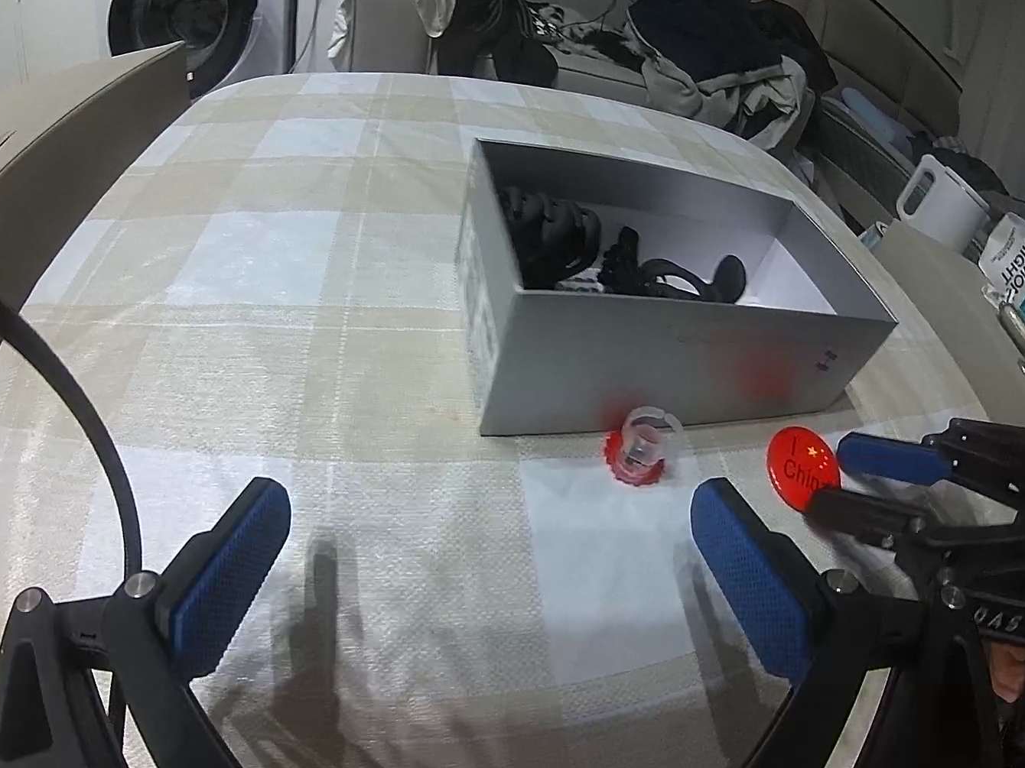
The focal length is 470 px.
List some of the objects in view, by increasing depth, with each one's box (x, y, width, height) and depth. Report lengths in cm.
1. gray box: [456, 141, 440, 295], 13.7 cm
2. clear plastic cap: [617, 407, 67, 72], 15.0 cm
3. red round badge: [766, 426, 75, 86], 16.4 cm

